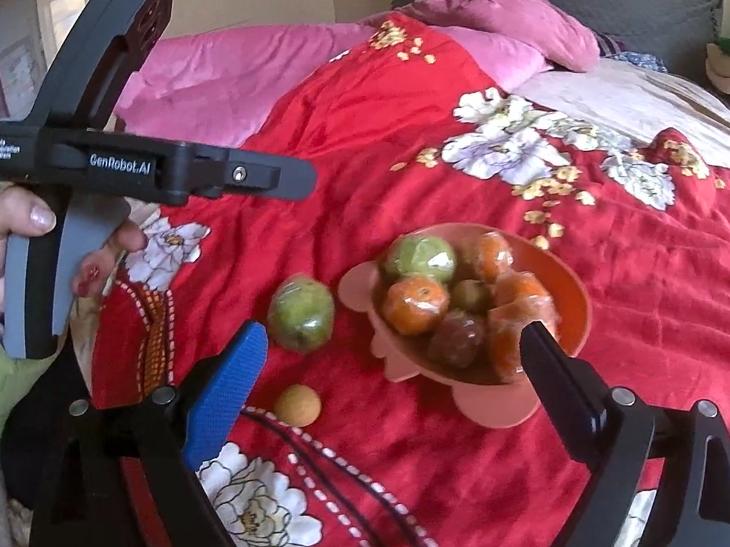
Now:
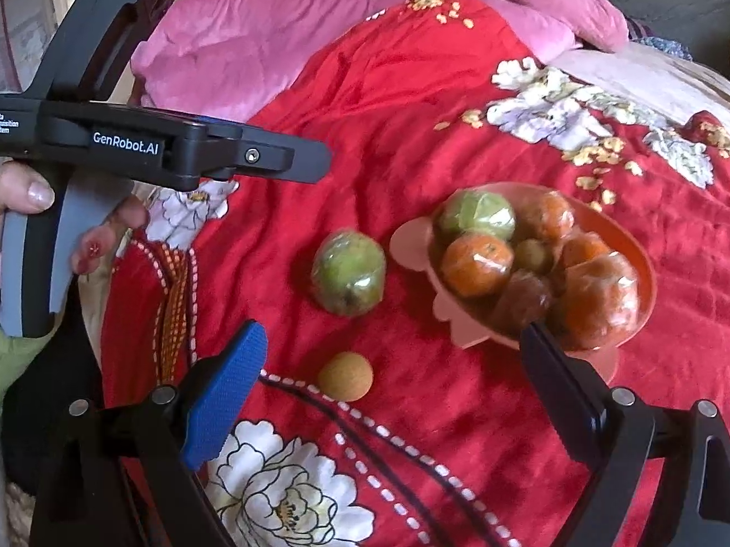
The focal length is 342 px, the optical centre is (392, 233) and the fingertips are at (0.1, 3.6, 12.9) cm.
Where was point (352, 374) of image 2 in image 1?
[302, 403]
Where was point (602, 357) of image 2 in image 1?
[519, 394]
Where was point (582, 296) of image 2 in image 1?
[499, 337]
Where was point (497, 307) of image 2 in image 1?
[431, 344]
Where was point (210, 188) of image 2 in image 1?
[185, 232]
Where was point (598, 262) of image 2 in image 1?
[516, 306]
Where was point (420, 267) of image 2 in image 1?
[363, 309]
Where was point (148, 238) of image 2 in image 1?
[130, 279]
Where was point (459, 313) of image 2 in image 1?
[394, 351]
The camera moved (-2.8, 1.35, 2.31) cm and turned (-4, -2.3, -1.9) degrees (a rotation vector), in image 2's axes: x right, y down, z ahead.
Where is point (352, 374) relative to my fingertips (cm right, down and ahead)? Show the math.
In image 1: (302, 403)
Lens distortion: too large to triangulate
Depth by eye ≈ 15.6 cm
Right of the camera ≈ -1.9 cm
Down from the camera ≈ 6.9 cm
From the fingertips = (right, down, depth) - fingertips = (-1.9, 6.9, 15.6) - (0.1, 3.6, 12.9) = (-2.0, 3.3, 2.7) cm
Is that point where the fingertips would close? no
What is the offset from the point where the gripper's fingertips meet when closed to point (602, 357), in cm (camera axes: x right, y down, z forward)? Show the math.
In image 1: (519, 394)
Lens distortion: too large to triangulate
Depth by eye ≈ 13.1 cm
Right of the camera ≈ 9.9 cm
Down from the camera ≈ 5.8 cm
From the fingertips = (right, down, depth) - fingertips = (9.9, 5.8, 13.1) - (0.1, 3.6, 12.9) = (9.8, 2.2, 0.2) cm
Is that point where the fingertips would close? no
